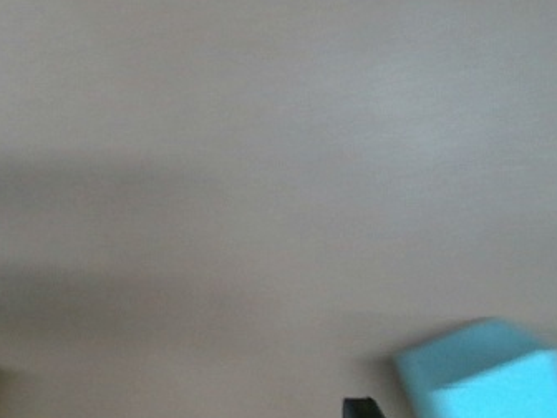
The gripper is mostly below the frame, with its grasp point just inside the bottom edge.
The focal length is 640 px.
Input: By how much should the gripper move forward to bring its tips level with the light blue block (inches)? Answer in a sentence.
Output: Only counting the approach direction, the light blue block is forward of the fingertip plane by 5.2 in.
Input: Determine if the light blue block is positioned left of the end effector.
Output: no
